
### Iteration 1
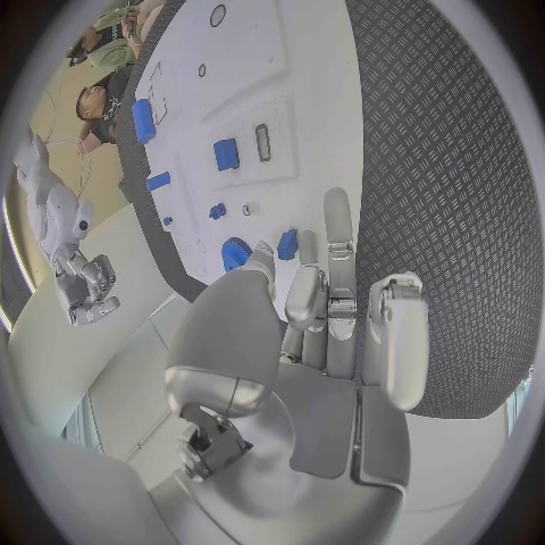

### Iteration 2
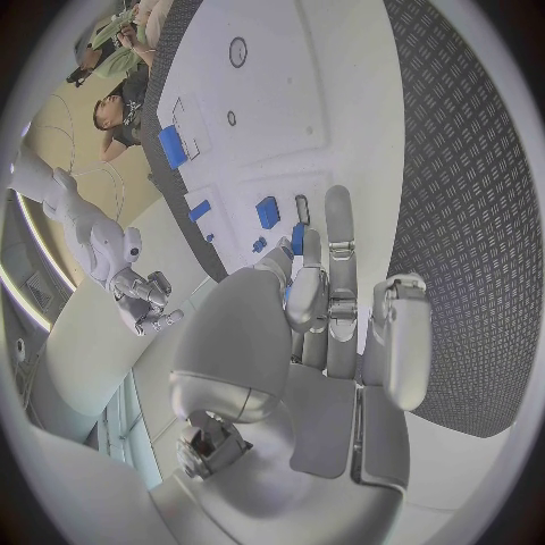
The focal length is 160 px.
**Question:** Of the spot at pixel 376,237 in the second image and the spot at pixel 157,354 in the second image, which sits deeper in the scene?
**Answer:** spot at pixel 157,354 in the second image

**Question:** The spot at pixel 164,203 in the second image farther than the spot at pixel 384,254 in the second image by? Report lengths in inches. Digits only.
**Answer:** 39.3

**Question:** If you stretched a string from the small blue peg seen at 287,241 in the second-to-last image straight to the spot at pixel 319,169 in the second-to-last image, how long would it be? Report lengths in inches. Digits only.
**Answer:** 2.1

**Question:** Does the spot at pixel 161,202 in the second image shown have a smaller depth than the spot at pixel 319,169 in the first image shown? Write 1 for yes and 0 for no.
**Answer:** 0

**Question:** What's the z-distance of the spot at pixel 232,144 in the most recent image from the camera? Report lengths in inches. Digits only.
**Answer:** 5.3

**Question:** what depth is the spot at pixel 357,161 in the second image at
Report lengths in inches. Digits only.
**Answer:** 3.2

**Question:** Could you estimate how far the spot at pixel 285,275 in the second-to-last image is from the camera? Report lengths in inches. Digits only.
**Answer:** 7.0

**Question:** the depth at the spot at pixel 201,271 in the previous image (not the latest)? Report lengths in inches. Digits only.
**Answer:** 11.9

